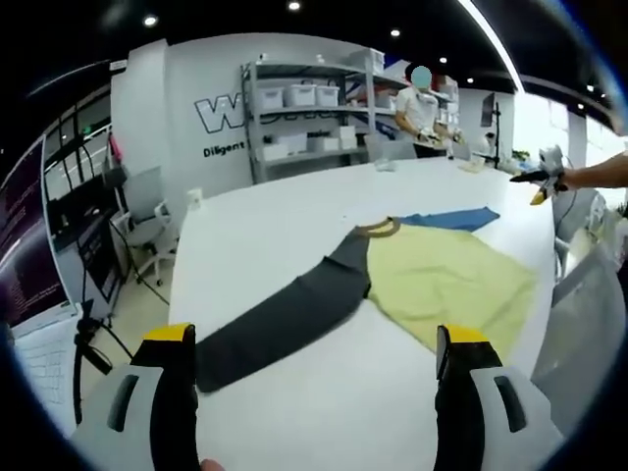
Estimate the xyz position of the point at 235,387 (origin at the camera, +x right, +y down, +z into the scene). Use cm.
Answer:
(-10.2, 19.0, 19.4)

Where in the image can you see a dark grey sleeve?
(280, 319)

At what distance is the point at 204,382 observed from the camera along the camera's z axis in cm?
19.2

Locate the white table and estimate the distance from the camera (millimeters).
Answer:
(285,221), 603 millimeters

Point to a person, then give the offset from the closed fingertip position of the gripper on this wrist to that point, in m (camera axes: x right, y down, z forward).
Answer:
[420, 113], offset (0.898, -1.110, 1.312)

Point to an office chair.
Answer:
[137, 221]

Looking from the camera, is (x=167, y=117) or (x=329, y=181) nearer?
(x=329, y=181)

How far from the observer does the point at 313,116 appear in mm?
2627

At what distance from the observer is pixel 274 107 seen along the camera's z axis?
1.842 meters

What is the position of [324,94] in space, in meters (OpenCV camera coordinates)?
(0.072, -1.585, 1.982)

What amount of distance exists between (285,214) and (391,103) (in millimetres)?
2846

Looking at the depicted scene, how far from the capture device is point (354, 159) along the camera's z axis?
3.066 metres

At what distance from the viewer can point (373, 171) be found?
3.653 feet

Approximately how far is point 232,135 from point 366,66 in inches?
77.23

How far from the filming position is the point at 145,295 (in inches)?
52.03

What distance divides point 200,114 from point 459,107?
19.123ft

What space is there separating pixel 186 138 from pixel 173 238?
118.9 centimetres

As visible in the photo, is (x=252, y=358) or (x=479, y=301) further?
(x=479, y=301)

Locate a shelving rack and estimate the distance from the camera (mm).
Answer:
(309, 118), 2611 mm

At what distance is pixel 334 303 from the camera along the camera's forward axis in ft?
1.030

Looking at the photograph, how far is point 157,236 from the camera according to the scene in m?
1.360

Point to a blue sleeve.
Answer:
[446,218]

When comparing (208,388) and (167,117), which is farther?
(167,117)
